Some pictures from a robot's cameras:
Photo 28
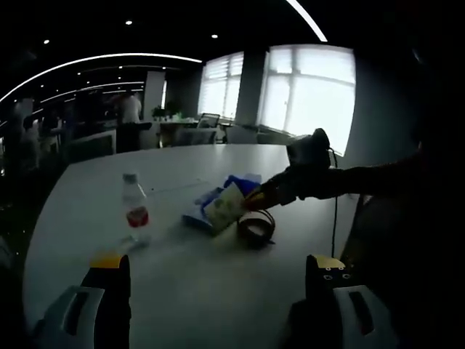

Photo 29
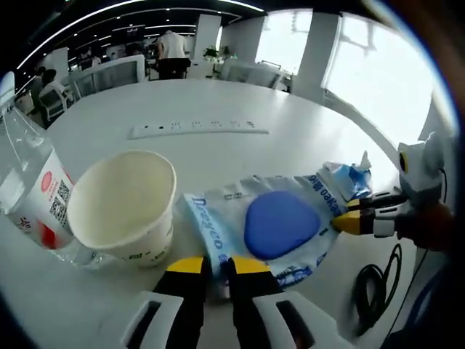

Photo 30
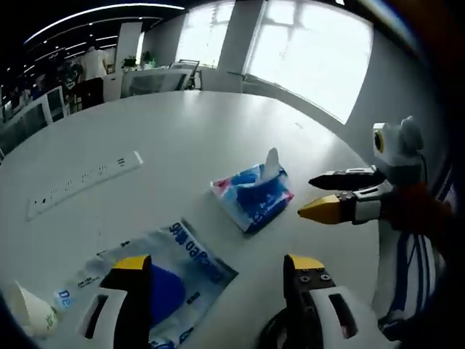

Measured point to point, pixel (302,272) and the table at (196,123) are 0.448 m apart.
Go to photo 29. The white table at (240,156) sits 0.245 m from the camera.
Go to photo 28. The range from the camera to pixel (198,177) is 0.659 m.
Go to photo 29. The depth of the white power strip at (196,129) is 0.284 m.
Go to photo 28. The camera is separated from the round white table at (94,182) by 0.525 m.
